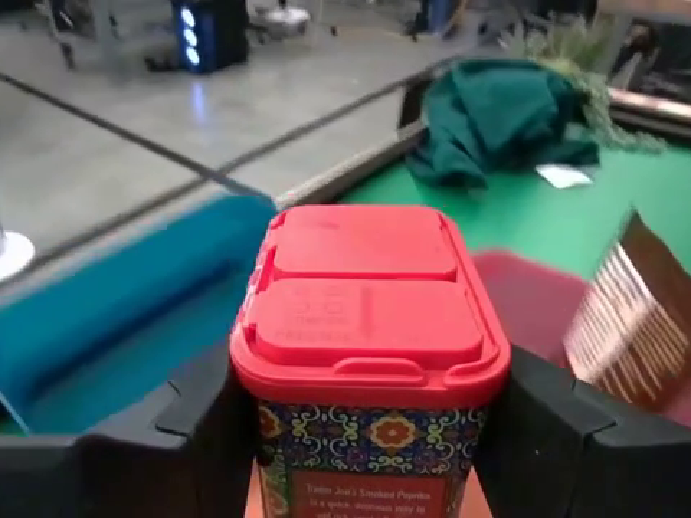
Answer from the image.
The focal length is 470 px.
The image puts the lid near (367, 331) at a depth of 79 millimeters.
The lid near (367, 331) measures 46 millimeters across.
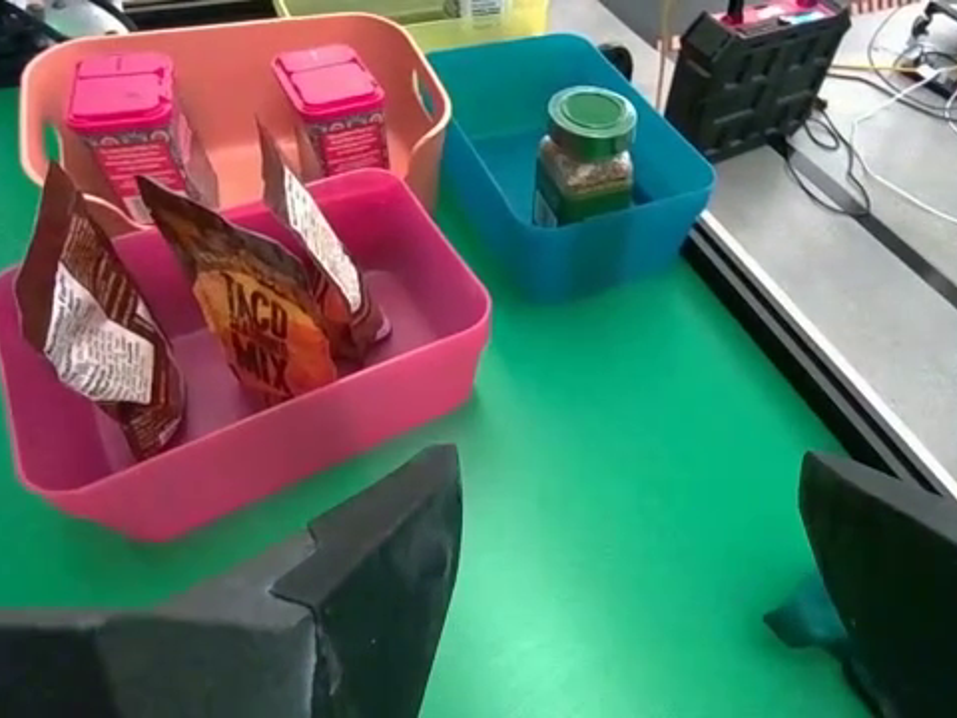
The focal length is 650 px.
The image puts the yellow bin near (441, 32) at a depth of 467 millimeters.
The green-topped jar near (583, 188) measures 49 millimeters across.
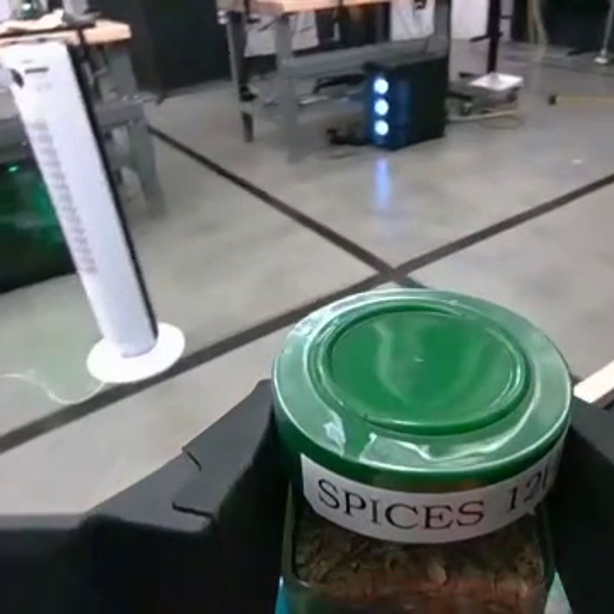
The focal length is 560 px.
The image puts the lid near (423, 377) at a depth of 82 millimeters.
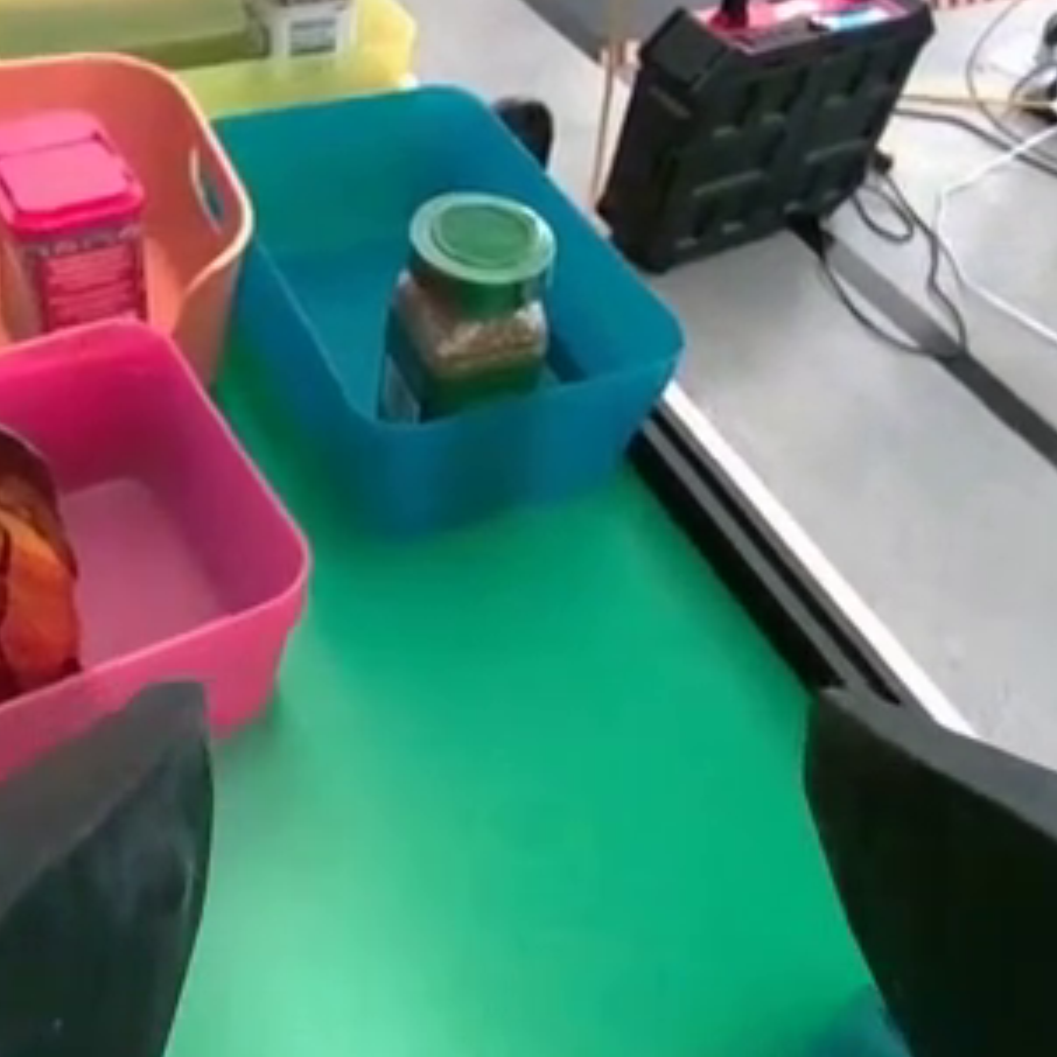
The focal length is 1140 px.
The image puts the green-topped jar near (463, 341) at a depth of 356 millimeters.
